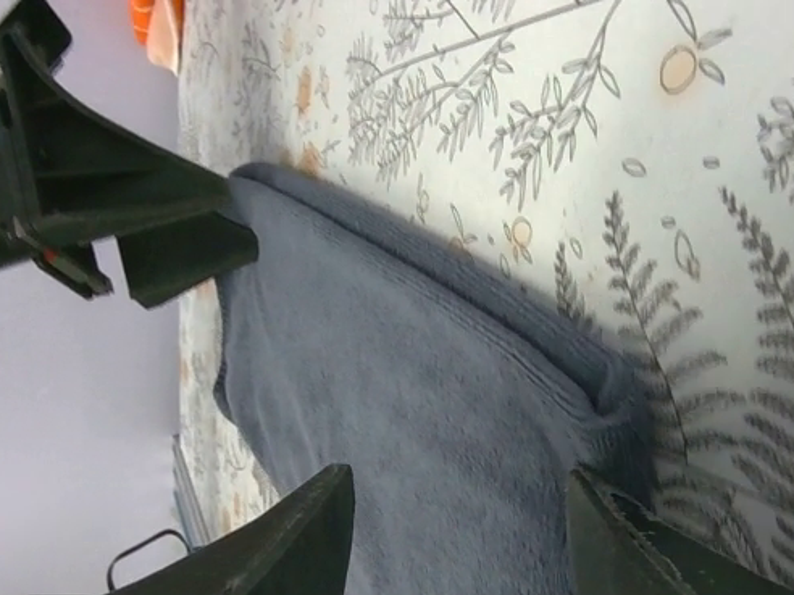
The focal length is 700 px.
Q: how far are the fingertips from the grey towel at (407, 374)?
A: 166 millimetres
B: 111 millimetres
C: 74 millimetres
D: 250 millimetres
C: 74 millimetres
